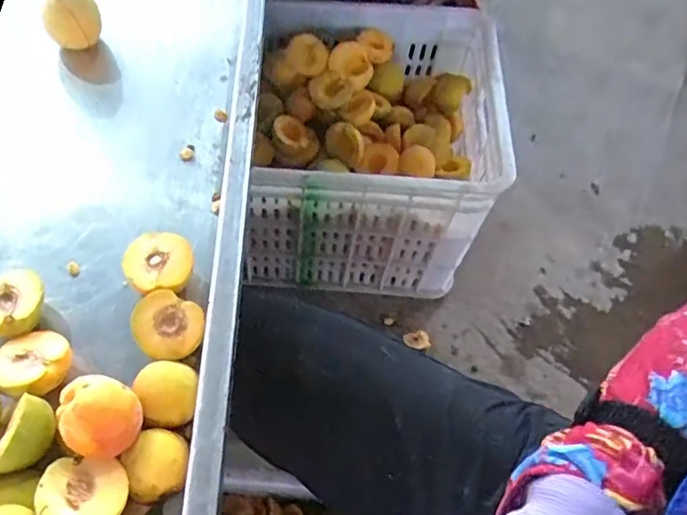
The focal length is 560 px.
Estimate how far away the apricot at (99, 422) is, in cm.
39.9
